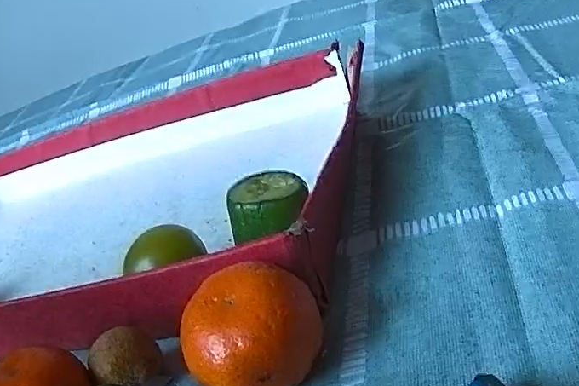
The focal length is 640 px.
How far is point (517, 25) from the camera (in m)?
0.415
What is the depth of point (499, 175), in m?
0.263
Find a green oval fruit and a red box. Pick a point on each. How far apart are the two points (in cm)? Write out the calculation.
Green oval fruit: at (167, 243), depth ~ 24.3 cm
Red box: at (30, 235), depth ~ 37.3 cm
Gap in the image plane ~ 12.5 cm
Depth gap = 37.3 - 24.3 = 13.0 cm
Straight-line distance = sqrt(gap in the image plane**2 + depth gap**2) = sqrt(12.5**2 + 13.0**2) = 18.0 cm
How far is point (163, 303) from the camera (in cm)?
22.6
